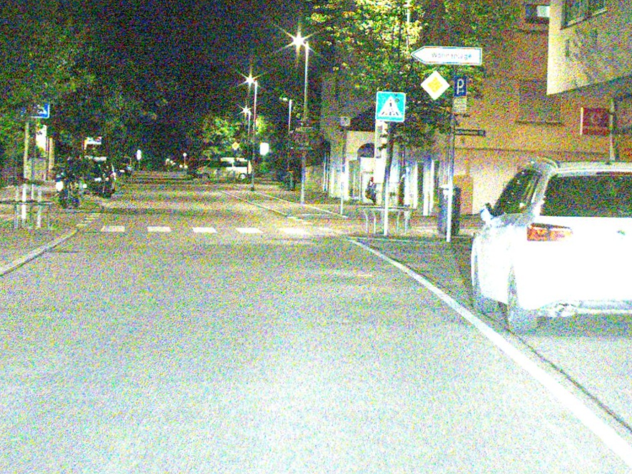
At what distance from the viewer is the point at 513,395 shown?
1443cm

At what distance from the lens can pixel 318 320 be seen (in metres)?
21.1

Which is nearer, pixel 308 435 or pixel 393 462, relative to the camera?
pixel 393 462

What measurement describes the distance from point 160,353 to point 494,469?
22.1 feet

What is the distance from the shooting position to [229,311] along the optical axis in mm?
22370

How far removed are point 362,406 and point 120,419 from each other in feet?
5.47

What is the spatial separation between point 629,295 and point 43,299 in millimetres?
7991

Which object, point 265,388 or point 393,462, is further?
point 265,388

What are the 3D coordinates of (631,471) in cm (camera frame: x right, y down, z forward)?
(161, 119, 1089)

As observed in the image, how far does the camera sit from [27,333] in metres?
19.4

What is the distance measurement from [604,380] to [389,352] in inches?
103

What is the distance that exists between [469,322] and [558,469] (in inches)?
382

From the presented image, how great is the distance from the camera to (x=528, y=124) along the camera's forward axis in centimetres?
6130

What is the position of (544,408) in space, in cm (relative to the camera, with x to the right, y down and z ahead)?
(146, 109, 1361)

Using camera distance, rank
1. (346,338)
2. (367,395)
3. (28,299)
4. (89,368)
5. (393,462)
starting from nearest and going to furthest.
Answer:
(393,462)
(367,395)
(89,368)
(346,338)
(28,299)

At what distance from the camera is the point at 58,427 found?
12.6 meters

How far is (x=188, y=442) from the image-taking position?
11946 millimetres

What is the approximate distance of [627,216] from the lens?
18.5 meters

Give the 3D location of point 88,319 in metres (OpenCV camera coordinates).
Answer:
(-2.23, 0.80, 20.91)

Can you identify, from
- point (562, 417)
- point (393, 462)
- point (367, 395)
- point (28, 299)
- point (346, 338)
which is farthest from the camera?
point (28, 299)

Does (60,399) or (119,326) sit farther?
(119,326)

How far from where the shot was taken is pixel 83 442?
11848mm

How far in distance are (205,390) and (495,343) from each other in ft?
14.6
